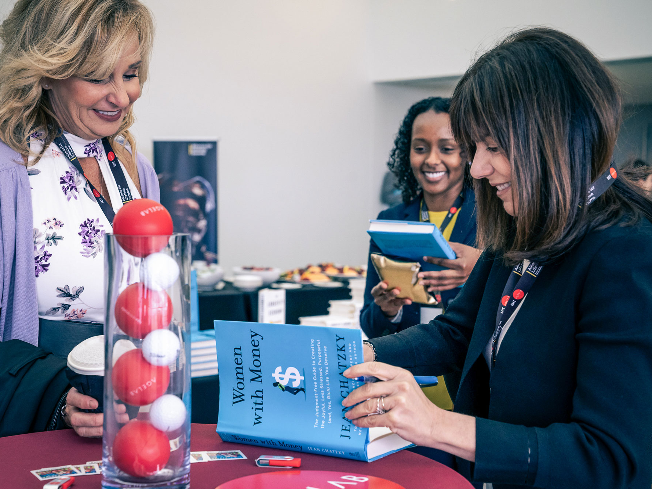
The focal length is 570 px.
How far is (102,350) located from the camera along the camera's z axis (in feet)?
3.43

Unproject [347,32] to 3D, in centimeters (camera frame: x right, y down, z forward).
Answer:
(30, -291, 787)

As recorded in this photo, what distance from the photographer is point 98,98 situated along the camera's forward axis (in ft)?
4.78

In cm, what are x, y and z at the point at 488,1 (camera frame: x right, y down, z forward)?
(197, -295, 701)

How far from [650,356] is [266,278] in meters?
3.45

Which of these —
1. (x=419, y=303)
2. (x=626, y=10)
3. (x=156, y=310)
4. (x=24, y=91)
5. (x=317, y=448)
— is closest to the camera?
(x=156, y=310)

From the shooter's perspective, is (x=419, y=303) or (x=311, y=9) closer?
(x=419, y=303)

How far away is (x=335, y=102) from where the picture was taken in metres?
7.75

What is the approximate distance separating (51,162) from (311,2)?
6.71m

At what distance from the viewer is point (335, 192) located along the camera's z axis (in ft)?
25.8

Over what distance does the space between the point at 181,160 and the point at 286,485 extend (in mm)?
5523

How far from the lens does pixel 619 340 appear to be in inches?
36.4

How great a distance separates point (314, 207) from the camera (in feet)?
25.1

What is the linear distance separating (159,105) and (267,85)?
1471mm

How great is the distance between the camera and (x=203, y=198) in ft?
20.3

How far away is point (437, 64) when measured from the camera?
744 cm

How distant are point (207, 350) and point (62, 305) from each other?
122 cm

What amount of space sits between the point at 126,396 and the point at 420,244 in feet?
3.78

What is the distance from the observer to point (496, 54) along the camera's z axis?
1113 mm

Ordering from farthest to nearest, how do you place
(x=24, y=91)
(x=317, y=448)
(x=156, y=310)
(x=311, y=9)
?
(x=311, y=9) > (x=24, y=91) > (x=317, y=448) > (x=156, y=310)

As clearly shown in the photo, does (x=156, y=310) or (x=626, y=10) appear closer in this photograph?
(x=156, y=310)

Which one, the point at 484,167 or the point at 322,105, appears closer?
the point at 484,167

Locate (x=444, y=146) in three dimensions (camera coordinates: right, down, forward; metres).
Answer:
(0.46, -0.38, 2.24)
